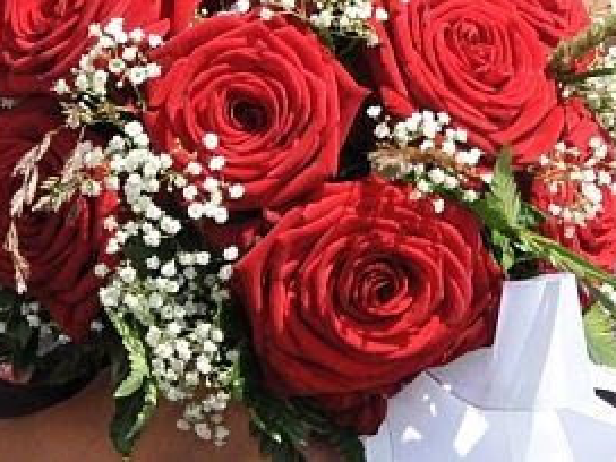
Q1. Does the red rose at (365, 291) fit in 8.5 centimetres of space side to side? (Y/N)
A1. Y

